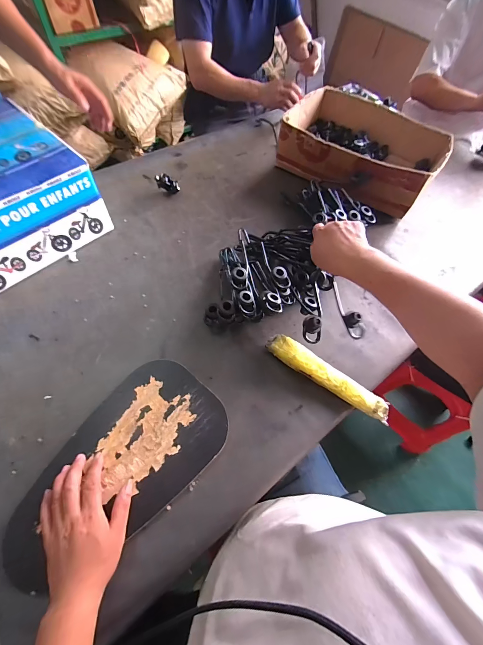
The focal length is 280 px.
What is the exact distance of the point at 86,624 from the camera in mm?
325

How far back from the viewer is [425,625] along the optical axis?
18.0 centimetres

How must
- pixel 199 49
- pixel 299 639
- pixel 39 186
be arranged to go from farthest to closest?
pixel 199 49 > pixel 39 186 > pixel 299 639

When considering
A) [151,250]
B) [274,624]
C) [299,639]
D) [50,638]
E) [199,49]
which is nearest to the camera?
[299,639]

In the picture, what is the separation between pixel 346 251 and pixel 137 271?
1.524ft

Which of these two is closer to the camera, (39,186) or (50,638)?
(50,638)

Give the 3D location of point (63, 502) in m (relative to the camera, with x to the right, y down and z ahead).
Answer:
(-0.251, 0.253, 0.395)

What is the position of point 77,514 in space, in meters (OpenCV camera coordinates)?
(-0.224, 0.261, 0.384)

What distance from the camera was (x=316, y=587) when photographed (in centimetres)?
24.5

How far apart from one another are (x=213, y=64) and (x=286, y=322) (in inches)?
36.10

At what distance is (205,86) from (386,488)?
1637 millimetres

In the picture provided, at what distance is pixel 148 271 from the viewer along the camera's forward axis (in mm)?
661

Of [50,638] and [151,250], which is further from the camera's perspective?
[151,250]

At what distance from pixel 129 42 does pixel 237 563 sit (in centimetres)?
227.8

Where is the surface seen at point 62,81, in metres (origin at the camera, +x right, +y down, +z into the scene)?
(-0.406, -0.544, 0.638)

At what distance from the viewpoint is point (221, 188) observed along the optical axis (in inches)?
31.92

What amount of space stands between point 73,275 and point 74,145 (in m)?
1.312

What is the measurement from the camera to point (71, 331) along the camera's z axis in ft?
1.900

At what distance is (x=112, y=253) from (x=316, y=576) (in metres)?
0.695

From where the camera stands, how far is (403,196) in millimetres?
733

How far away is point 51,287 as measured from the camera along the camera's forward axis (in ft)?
2.038

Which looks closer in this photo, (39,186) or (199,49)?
(39,186)

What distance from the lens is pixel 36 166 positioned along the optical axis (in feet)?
1.801
